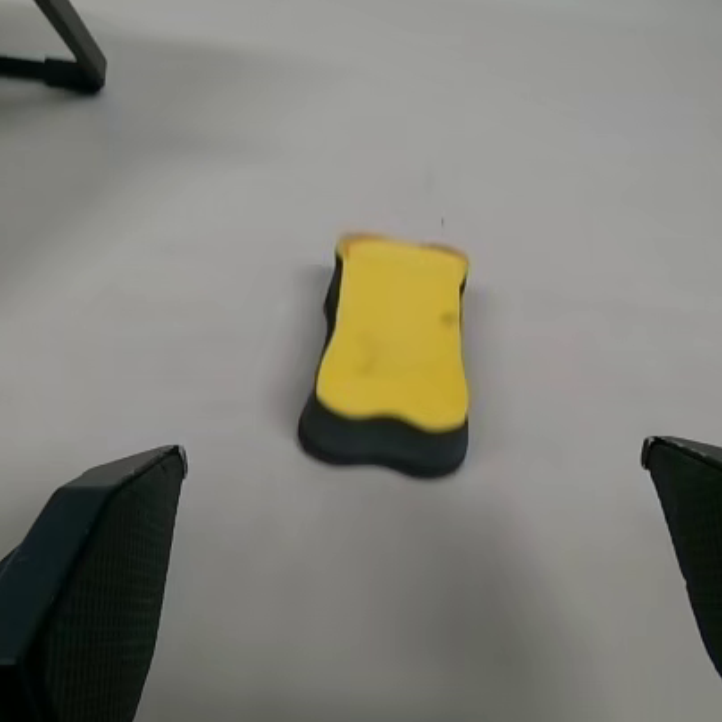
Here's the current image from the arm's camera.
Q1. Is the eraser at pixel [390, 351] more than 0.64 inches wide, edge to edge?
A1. Yes

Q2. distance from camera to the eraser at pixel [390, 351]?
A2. 17.3 centimeters

